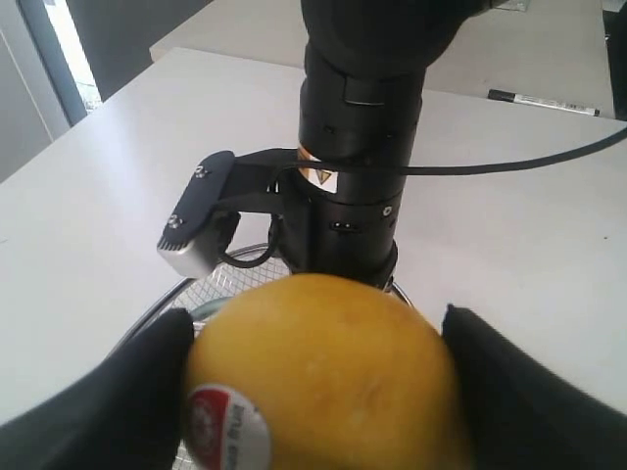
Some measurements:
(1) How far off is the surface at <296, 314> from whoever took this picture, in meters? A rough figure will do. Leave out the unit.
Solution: 0.10
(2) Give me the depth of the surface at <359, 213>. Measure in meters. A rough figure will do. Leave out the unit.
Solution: 0.26
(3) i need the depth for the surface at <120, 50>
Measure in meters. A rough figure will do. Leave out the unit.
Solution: 1.06
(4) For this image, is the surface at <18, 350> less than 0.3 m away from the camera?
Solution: no
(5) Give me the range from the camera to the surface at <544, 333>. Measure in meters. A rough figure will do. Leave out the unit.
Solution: 0.39
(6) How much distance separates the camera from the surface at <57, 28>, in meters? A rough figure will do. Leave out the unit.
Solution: 1.04
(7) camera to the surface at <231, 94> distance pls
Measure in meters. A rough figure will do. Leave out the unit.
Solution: 0.66
